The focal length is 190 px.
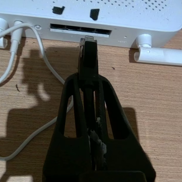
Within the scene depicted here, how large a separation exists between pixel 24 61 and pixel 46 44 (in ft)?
0.091

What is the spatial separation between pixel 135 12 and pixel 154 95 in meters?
0.076

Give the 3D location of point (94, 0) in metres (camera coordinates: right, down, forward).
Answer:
(0.002, -0.078, 0.166)

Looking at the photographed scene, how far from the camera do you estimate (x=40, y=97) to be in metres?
0.167

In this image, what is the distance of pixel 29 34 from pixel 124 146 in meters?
0.143

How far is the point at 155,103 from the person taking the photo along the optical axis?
182 millimetres

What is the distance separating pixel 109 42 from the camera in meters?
0.189

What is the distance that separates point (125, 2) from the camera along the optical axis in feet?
0.562

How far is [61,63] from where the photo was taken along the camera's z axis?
0.181 meters

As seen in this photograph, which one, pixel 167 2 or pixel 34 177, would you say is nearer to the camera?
pixel 34 177

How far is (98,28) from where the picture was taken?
0.176 metres

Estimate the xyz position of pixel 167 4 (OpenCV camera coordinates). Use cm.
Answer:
(6.8, -7.8, 17.9)

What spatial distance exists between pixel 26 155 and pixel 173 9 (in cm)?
18.0

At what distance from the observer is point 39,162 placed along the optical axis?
151 mm

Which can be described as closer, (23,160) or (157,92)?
(23,160)

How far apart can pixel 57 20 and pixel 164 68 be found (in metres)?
0.112

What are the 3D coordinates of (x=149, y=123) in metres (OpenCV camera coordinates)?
(0.051, 0.028, 0.176)

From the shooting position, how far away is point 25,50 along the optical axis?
178 millimetres

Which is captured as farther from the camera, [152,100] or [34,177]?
[152,100]

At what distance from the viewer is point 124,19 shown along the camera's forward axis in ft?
0.547

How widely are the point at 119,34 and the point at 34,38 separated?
0.267 ft
